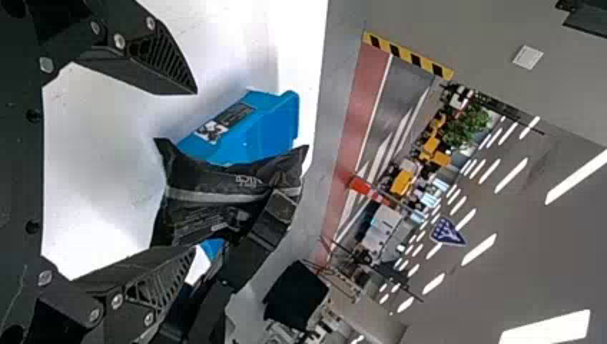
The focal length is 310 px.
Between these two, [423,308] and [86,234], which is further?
[423,308]

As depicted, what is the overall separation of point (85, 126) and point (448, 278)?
6667 mm

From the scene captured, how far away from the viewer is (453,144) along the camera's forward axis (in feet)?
30.979

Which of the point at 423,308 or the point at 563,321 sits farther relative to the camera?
the point at 423,308

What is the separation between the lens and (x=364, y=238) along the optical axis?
25.945 feet

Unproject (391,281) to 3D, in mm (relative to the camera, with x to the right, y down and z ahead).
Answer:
(2088, 2641, 7357)

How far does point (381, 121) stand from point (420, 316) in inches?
157.03

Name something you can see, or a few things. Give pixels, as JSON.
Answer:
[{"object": "held pouch", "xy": [215, 194]}]

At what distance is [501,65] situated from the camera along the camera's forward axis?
2080 millimetres

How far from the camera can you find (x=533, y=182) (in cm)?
526.9

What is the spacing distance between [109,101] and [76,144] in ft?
0.179

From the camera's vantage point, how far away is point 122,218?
41.7 centimetres

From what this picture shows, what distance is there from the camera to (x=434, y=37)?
224.5cm

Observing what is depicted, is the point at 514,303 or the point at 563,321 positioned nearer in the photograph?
the point at 563,321

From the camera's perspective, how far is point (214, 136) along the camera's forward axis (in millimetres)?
415

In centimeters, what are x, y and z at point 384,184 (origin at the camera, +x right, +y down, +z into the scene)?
(208.5, 34.6, 803.3)

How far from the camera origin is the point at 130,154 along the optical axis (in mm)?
376

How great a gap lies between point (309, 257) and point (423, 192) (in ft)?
15.776
